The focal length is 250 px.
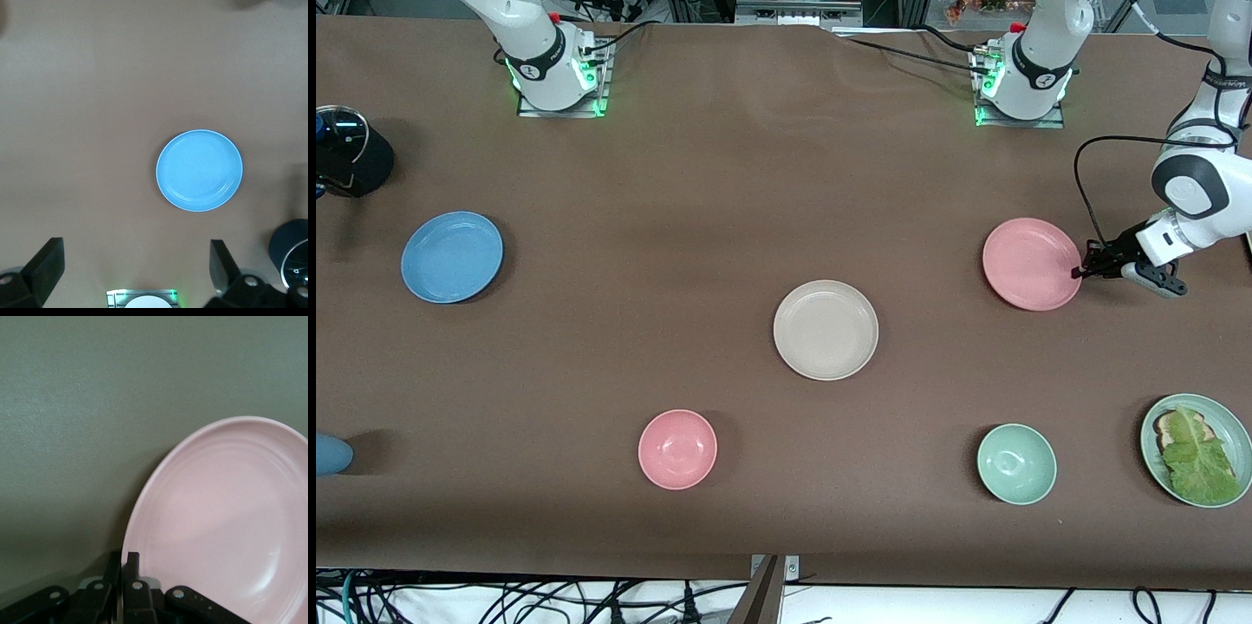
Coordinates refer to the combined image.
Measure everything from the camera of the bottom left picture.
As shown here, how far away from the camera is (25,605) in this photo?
9.9 centimetres

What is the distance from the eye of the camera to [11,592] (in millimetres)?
136

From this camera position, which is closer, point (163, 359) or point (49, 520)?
point (49, 520)

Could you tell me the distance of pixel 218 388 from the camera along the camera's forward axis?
20.3 centimetres

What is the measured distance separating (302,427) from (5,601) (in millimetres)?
279

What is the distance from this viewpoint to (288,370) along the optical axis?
23.9cm

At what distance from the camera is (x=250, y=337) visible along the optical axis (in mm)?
220

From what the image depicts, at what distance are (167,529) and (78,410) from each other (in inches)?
3.88

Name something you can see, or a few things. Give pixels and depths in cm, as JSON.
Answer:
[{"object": "pink plate", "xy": [233, 521], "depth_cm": 19.5}]

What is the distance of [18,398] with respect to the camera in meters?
0.140

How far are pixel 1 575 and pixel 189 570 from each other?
122 millimetres

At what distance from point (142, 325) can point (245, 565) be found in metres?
0.197

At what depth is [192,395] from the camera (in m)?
0.192

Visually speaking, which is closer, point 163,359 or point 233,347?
point 163,359

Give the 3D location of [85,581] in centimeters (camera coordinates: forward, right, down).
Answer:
(15.1, -4.2, 6.9)

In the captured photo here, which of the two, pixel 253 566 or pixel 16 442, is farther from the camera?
pixel 253 566

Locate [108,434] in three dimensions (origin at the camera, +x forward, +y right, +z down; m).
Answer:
(0.163, -0.030, -0.023)

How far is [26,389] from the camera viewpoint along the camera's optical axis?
0.465 ft
